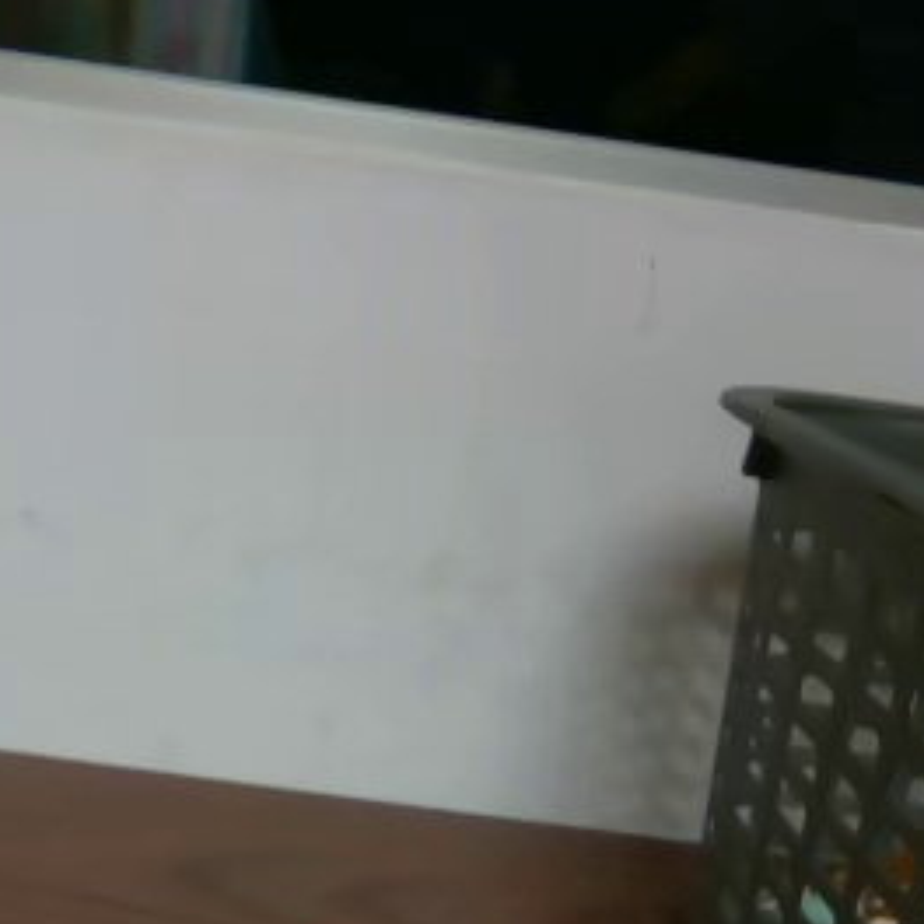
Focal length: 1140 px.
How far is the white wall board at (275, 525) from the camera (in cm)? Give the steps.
True span: about 35.2 cm
Edges: (241, 778), (328, 147)
Span in the image = sqrt((328 - 241)^2 + (778 - 147)^2) = 637 px
Depth = focal length * true span / span in the image = 1140 * 35.2 / 637 = 63.0 cm
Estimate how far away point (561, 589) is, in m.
0.637
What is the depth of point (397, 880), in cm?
60.1
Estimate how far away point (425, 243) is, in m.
0.577
